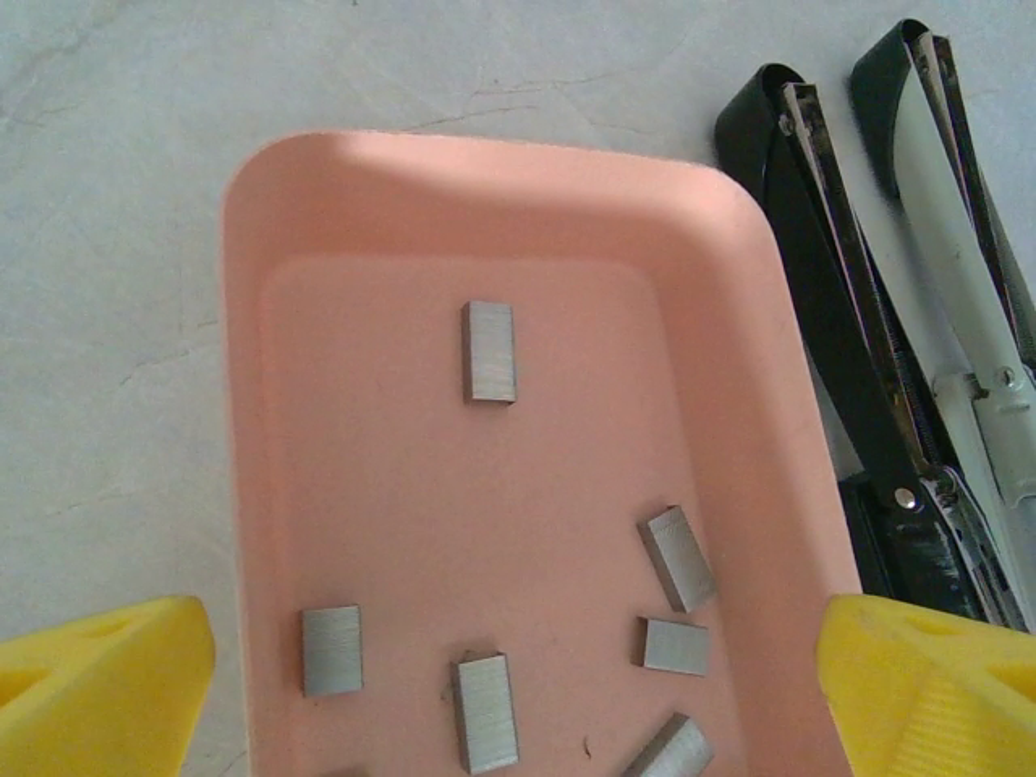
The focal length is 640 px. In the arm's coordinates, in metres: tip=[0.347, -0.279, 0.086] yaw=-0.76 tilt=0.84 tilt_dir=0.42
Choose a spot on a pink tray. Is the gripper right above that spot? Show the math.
Pink tray: pixel (476, 526)
Spot straight below the gripper: (404, 615)
Offset right in the image ≈ 0.018 m
Offset up in the image ≈ 0.021 m
Image right, in the arm's axes = (cos(yaw), sin(yaw)) = (cos(-0.76), sin(-0.76)) = (0.725, -0.689)
Image up, in the arm's axes = (-sin(yaw), cos(yaw)) = (0.689, 0.725)
Move = offset right × image right + offset up × image up = 0.018 × (0.725, -0.689) + 0.021 × (0.689, 0.725) = (0.028, 0.003) m
Goal = tip + move = (0.347, -0.279) + (0.028, 0.003) = (0.375, -0.276) m
Distance to move = √(0.028² + 0.003²) = 0.028 m
Lined up (within 0.02 m)? 0.028 ≥ 0.02, so no
